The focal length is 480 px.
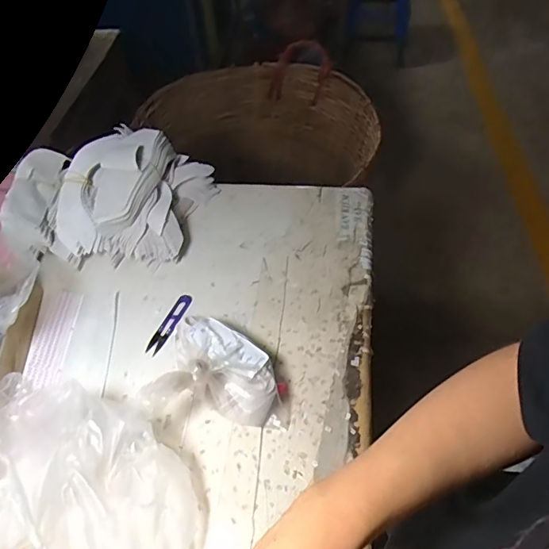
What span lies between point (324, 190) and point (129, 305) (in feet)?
1.313

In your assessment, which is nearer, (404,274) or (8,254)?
(8,254)

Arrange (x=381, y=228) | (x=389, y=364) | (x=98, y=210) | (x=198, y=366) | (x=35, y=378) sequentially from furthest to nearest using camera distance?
(x=381, y=228) → (x=389, y=364) → (x=98, y=210) → (x=35, y=378) → (x=198, y=366)

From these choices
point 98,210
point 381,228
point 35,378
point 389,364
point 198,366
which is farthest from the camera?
point 381,228

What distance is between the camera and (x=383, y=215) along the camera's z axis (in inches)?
68.73

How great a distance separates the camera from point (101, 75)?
49.58 inches

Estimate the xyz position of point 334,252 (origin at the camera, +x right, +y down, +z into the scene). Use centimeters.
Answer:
(9.8, -3.6, 78.0)

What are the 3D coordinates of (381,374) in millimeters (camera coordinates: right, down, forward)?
(349, 326, 1547)

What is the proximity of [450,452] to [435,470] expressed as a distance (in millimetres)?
17

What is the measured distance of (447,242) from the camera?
5.749 ft

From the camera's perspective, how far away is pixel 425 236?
1.749 meters

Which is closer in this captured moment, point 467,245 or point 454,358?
point 454,358

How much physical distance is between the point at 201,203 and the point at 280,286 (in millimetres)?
223

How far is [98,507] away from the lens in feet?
1.504

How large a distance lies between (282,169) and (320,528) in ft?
5.590

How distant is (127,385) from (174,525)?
0.201 metres

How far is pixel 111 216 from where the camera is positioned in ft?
2.355

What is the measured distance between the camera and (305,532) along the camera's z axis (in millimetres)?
303

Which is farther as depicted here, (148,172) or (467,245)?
(467,245)

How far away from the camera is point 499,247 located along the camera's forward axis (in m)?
1.838

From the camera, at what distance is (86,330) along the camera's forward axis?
708 mm

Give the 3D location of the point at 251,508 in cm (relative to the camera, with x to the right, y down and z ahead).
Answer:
(-2.6, 26.2, 53.4)

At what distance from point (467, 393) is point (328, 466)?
24.9 centimetres
